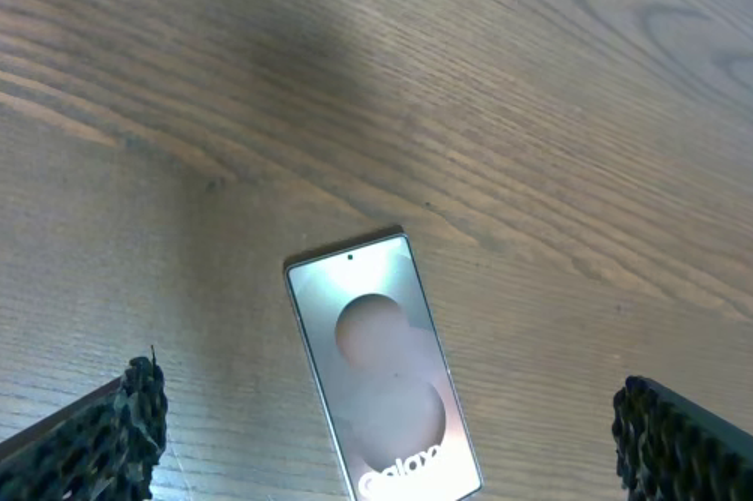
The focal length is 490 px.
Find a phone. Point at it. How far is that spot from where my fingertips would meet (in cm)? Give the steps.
Where the fingertips would meet: pixel (396, 404), depth ≈ 9.5 cm
Phone: pixel (378, 365), depth ≈ 28.4 cm
Forward = object depth - fingertip depth = 28.4 - 9.5 = 18.9 cm
Right of the fingertips ≈ -1.2 cm
Down from the fingertips ≈ 4.4 cm
Straight-line distance = √(forward² + right² + down²) = √(18.9² + (-1.2)² + 4.4²) = 19.4 cm
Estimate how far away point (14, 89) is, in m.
0.241
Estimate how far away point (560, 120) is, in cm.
37.9
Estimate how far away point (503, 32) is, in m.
0.371
